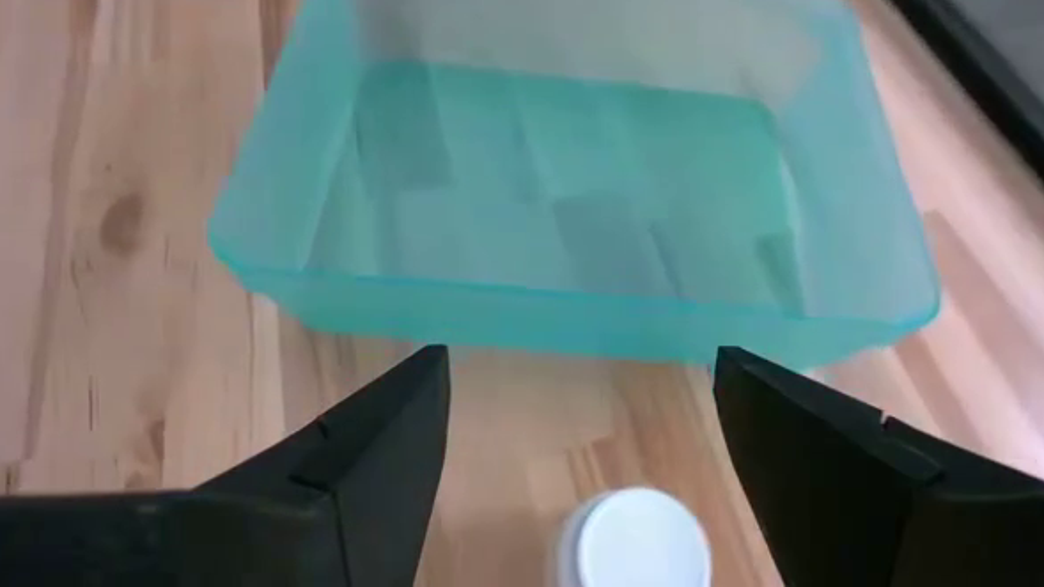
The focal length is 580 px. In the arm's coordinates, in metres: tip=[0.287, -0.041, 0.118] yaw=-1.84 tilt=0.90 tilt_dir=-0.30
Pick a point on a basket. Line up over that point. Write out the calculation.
Basket: pixel (562, 197)
Spot straight below the gripper: (549, 496)
Error right in the picture ≈ 0.007 m
Error up in the picture ≈ 0.138 m
Picture right, in the arm's axes = (cos(yaw), sin(yaw)) = (cos(-1.84), sin(-1.84)) = (-0.266, -0.964)
Picture up, in the arm's axes = (-sin(yaw), cos(yaw)) = (0.964, -0.266)
Move = error right × picture right + error up × picture up = 0.007 × (-0.266, -0.964) + 0.138 × (0.964, -0.266) = (0.131, -0.043) m
Target = tip + move = (0.287, -0.041) + (0.131, -0.043) = (0.418, -0.084) m
Length of the move = √(0.131² + (-0.043)²) = 0.138 m
Lined up before moving (within 0.02 m)? 0.138 ≥ 0.02, so no
